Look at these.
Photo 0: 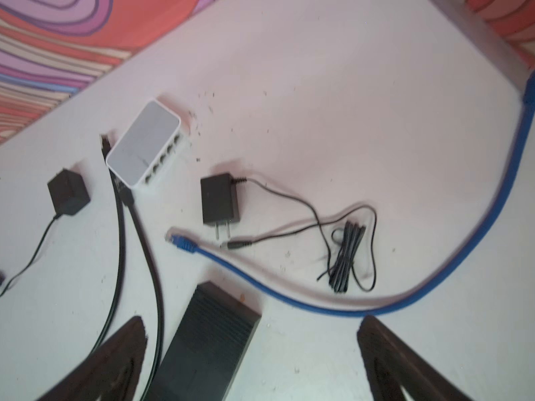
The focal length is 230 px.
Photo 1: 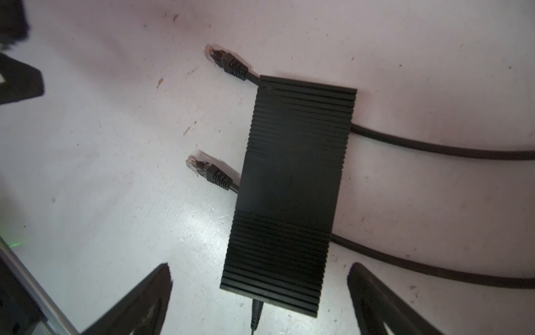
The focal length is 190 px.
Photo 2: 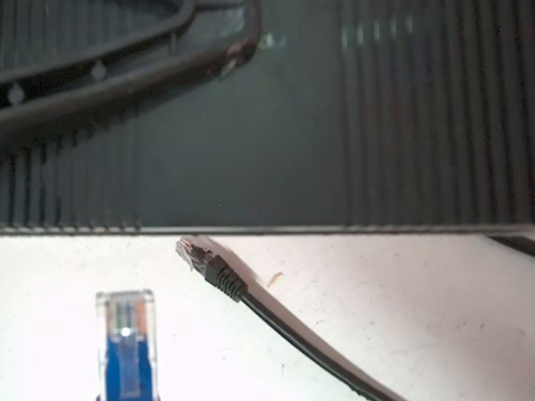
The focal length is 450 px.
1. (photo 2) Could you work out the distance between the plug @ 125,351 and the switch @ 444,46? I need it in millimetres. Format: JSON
{"answer_mm": 81}
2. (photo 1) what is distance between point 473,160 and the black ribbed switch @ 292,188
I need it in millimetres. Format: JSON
{"answer_mm": 134}
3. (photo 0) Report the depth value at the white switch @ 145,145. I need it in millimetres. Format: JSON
{"answer_mm": 274}
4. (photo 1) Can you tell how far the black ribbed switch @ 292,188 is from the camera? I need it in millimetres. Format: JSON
{"answer_mm": 129}
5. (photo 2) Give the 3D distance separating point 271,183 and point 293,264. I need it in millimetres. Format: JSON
{"answer_mm": 158}
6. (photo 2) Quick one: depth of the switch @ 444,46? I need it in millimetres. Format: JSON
{"answer_mm": 97}
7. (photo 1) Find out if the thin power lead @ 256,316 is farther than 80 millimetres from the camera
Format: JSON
{"answer": true}
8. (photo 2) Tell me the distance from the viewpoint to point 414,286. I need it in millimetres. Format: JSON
{"answer_mm": 231}
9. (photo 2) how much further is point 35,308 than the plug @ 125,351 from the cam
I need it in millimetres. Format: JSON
{"answer_mm": 179}
